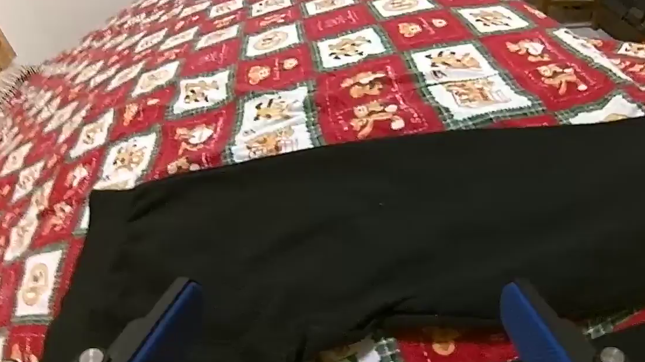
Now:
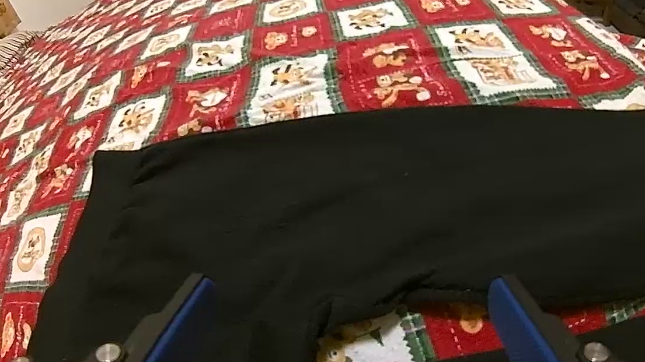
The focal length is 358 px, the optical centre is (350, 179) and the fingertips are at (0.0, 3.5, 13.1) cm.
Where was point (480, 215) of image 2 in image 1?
[453, 240]
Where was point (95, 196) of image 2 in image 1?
[93, 233]
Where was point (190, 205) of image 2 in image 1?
[181, 240]
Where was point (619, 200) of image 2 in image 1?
[596, 215]
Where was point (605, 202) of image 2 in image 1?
[581, 219]
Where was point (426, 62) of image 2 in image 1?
[402, 89]
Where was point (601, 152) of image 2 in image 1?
[577, 168]
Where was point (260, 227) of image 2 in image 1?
[246, 259]
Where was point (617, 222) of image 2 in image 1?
[592, 239]
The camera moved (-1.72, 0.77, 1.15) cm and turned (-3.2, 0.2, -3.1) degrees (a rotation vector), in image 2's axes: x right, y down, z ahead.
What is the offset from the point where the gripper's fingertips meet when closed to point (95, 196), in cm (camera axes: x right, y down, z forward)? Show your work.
Match in image 1: (93, 233)
Lens distortion: too large to triangulate
Depth ≈ 26.2 cm
Right of the camera ≈ -22.9 cm
Down from the camera ≈ 1.5 cm
From the fingertips = (right, down, depth) − fingertips = (-22.9, 1.5, 26.2) − (0.0, 3.5, 13.1) = (-22.9, -2.0, 13.1) cm
Between the fingers? no
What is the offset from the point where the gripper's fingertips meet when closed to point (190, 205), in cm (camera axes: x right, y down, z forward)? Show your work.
Match in image 1: (181, 240)
Lens distortion: too large to triangulate
Depth ≈ 24.3 cm
Right of the camera ≈ -11.7 cm
Down from the camera ≈ 1.9 cm
From the fingertips = (right, down, depth) − fingertips = (-11.7, 1.9, 24.3) − (0.0, 3.5, 13.1) = (-11.7, -1.6, 11.2) cm
Between the fingers? no
